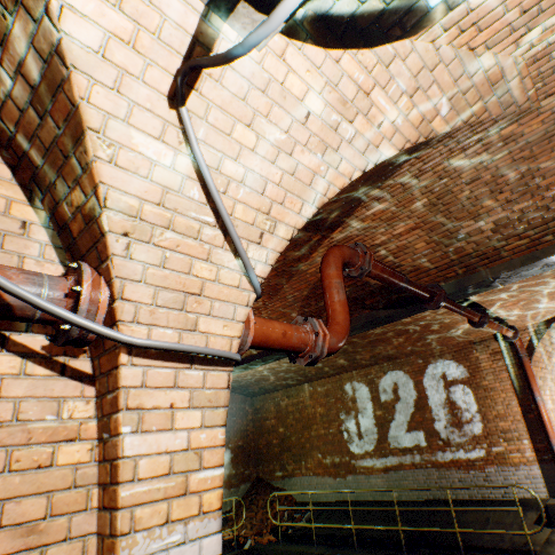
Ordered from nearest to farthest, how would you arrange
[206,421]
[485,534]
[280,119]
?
1. [206,421]
2. [280,119]
3. [485,534]

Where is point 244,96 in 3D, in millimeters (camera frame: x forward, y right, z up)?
(1907, -156, 908)

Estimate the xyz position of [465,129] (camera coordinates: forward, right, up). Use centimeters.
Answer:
(287, 152, 118)

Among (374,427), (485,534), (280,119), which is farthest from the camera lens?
(374,427)

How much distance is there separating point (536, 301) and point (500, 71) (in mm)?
6802

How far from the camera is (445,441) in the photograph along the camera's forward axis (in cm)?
919

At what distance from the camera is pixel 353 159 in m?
2.46

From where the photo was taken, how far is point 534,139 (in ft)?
10.4

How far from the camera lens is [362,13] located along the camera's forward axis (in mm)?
1925

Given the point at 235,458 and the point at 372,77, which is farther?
the point at 235,458

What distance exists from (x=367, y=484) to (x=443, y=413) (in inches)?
128

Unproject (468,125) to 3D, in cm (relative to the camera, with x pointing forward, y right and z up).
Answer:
(281, 151, 119)

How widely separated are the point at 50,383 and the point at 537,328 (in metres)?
9.88

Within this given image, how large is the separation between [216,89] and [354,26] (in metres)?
0.85

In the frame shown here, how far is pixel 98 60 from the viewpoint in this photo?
5.03ft

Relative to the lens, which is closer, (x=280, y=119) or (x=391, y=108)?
(x=280, y=119)

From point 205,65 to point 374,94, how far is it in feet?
3.95

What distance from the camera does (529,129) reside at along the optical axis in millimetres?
3077

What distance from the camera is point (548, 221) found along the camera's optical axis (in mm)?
4108

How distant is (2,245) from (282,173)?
1407 mm

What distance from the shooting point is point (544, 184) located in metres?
3.68

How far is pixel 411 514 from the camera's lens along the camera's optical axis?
9.11 m
